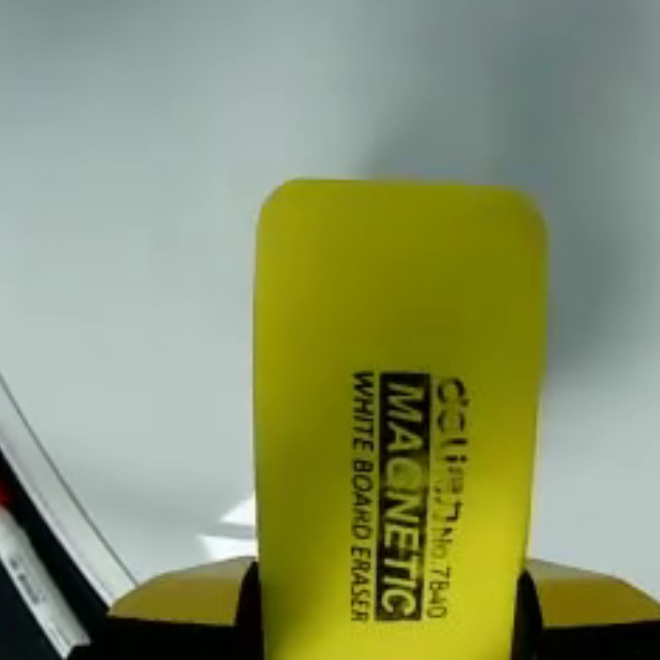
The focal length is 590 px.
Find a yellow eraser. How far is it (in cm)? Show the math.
Position in the image: (403, 290)
Opposite edges: (256, 463), (532, 463)
Size in the image = 532 - 256 = 276 px
Physical size ≈ 4.3 cm
Distance = focal length * physical size / size in the image = 590 * 4.3 / 276 = 9.2 cm
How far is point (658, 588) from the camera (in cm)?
18.3
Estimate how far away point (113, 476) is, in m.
0.184
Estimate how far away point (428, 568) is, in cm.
8.7
